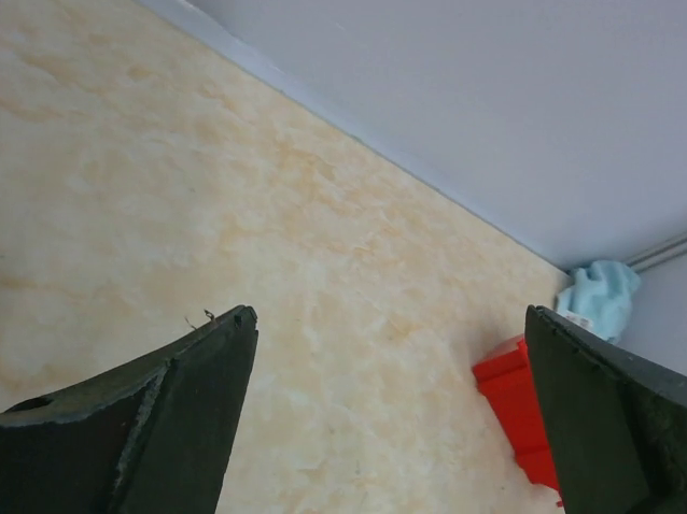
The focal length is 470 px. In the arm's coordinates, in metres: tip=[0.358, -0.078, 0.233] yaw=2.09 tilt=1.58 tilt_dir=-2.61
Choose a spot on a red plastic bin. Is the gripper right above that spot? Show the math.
Red plastic bin: at (503, 373)
Spot straight below the gripper: (148, 467)
Gap right in the image ≈ 0.324 m
Gap up in the image ≈ 0.156 m
Image right, in the arm's axes = (cos(yaw), sin(yaw)) = (cos(2.09), sin(2.09)) = (-0.496, 0.868)
Image up, in the arm's axes = (-sin(yaw), cos(yaw)) = (-0.868, -0.496)
Move = gap right × image right + gap up × image up = 0.324 × (-0.496, 0.868) + 0.156 × (-0.868, -0.496) = (-0.296, 0.204) m
Target = tip + move = (0.358, -0.078) + (-0.296, 0.204) = (0.062, 0.126) m
Distance to move = √((-0.296)² + 0.204²) = 0.359 m
Lined up (within 0.02 m)? 0.359 ≥ 0.02, so no
